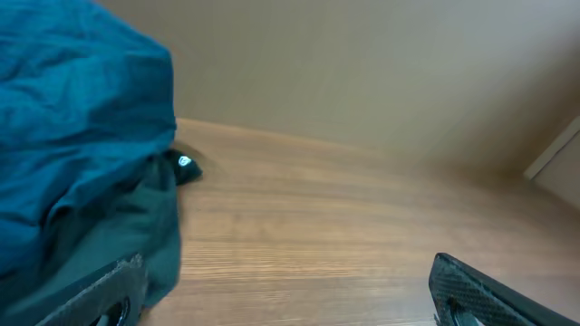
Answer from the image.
Q1. How far away along the pointing direction is the blue fabric at (87,118) from the gripper fingertips? A rough figure will do. Reply in plain English.
A1. Looking down the gripper's axis, the fingertips are behind the blue fabric at (87,118) by 8 in.

Q2. Looking down from my wrist, is the small white label at (184,161) off to my left? Write 1 for yes and 0 for no.
A2. 1

Q3. Which side of the fingers is the blue fabric at (87,118) on, and how far over? A rough figure will do. Reply in plain English.
A3. Measured left/right from the fingertips, the blue fabric at (87,118) sits 8 in left.

